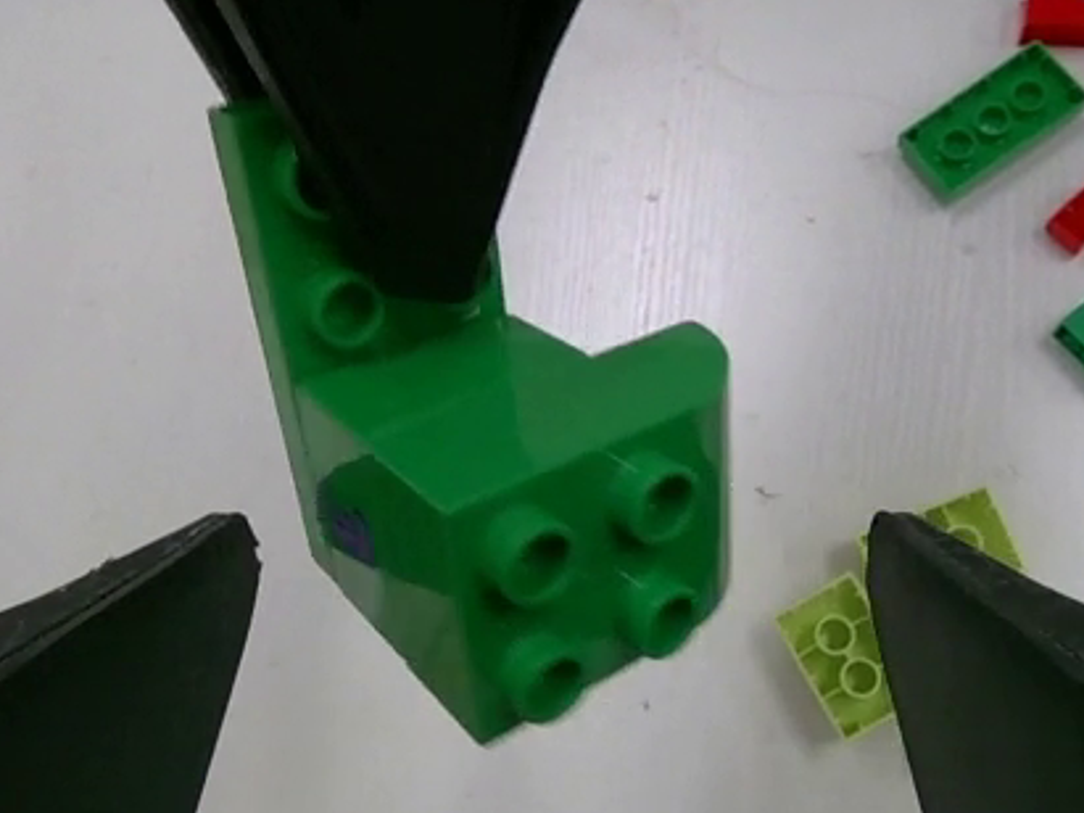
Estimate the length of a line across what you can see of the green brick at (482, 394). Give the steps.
True span ≈ 5.7 cm
Edge pixels: (287, 441), (718, 338)
Span in the image = √((718 - 287)² + (441 - 338)²) = 443 px
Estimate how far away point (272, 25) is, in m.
0.10
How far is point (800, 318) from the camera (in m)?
0.39
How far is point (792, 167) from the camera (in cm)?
40.5
